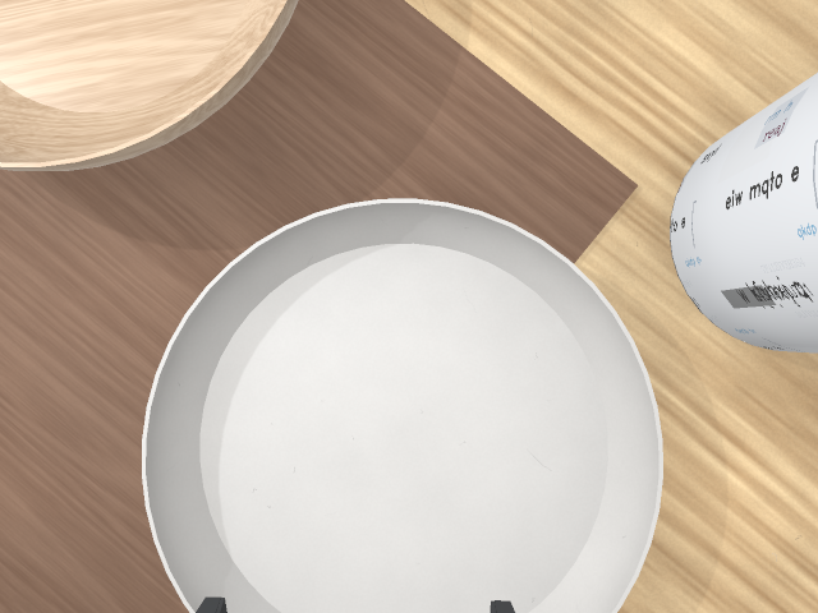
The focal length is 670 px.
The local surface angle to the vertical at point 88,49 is 90 deg.
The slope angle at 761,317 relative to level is 90 deg.
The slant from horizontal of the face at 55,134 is 39 deg.
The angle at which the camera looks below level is 87 deg.
